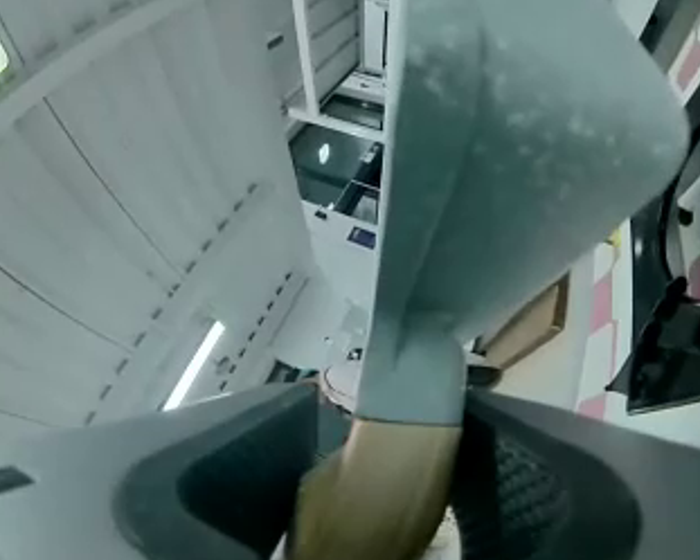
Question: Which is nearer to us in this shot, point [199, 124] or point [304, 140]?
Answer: Point [199, 124] is nearer.

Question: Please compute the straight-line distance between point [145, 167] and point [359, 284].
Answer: They're about 10.6 feet apart.

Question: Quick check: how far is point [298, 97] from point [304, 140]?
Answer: Close to 3.8 feet.

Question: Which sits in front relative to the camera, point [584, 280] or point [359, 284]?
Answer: The nearer one is point [584, 280].

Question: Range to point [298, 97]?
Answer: I'd say 14.0 feet.

